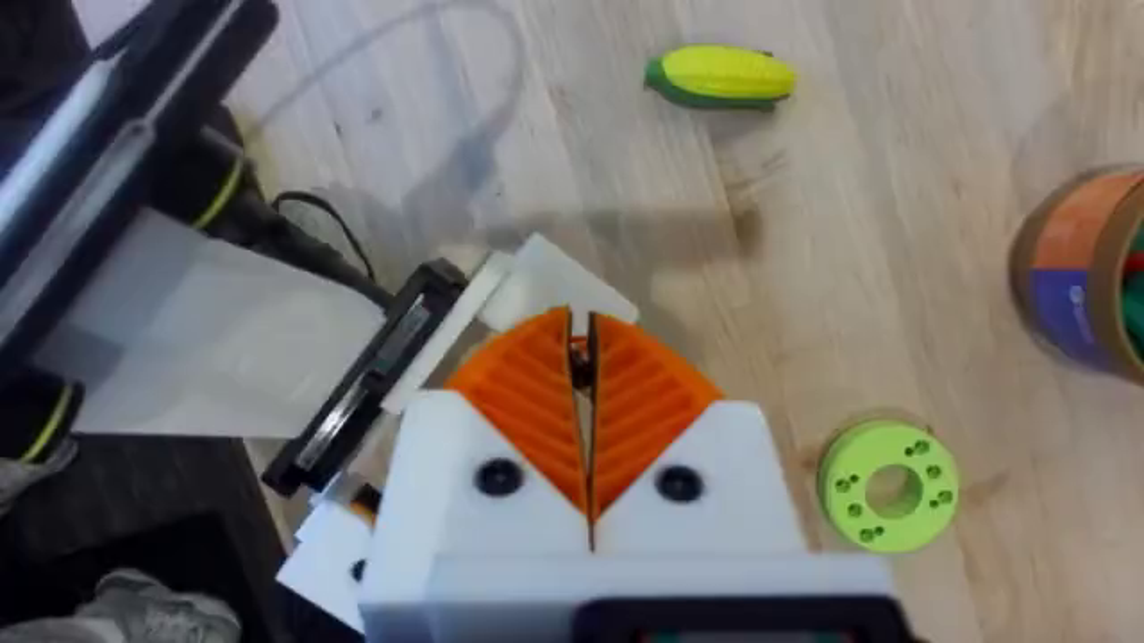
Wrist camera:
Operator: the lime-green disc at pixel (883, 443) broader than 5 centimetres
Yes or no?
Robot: Yes
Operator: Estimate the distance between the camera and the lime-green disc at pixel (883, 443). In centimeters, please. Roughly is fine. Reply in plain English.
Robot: The camera is 43 centimetres from the lime-green disc at pixel (883, 443).
